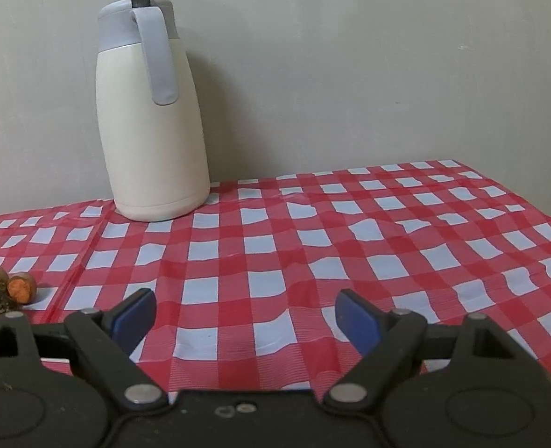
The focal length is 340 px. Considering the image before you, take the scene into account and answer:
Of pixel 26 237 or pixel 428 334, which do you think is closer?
pixel 428 334

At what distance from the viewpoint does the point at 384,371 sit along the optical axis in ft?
0.212

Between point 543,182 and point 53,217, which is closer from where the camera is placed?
point 53,217

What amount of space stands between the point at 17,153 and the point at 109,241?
29.0 cm

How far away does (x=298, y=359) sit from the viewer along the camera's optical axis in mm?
208

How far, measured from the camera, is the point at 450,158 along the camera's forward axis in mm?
558

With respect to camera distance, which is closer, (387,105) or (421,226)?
(421,226)

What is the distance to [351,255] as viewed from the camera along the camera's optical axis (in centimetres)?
31.4

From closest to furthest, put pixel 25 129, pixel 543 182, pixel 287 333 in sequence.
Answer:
1. pixel 287 333
2. pixel 25 129
3. pixel 543 182

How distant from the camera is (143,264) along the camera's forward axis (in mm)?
319

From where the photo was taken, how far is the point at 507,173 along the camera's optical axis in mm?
591

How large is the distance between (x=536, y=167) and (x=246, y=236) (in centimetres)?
66.8

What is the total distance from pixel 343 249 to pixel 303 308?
0.311ft

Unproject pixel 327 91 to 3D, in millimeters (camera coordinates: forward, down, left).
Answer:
(486, -195, -79)

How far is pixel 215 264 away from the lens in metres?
0.315

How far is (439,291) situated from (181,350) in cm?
20.2

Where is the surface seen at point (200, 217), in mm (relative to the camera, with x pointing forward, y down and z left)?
(400, -7, 88)

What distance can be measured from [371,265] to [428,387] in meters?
0.248

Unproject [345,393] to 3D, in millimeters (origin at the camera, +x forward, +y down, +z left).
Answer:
(58, 31, -13)

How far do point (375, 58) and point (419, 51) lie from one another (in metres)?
0.082

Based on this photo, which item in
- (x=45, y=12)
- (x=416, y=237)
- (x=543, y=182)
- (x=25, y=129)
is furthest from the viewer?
(x=543, y=182)

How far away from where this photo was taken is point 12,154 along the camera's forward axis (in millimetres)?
451

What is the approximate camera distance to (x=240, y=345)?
226mm
